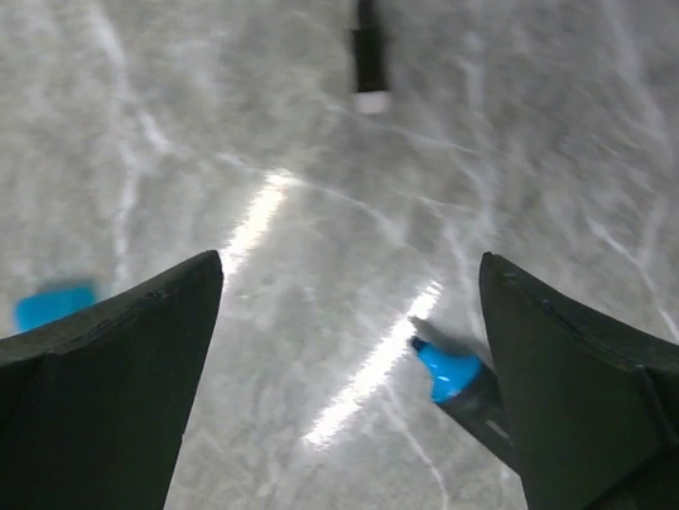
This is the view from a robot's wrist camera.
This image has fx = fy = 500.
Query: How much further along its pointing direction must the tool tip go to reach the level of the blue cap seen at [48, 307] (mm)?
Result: 21 millimeters
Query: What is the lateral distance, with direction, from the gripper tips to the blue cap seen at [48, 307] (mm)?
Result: left by 134 millimeters
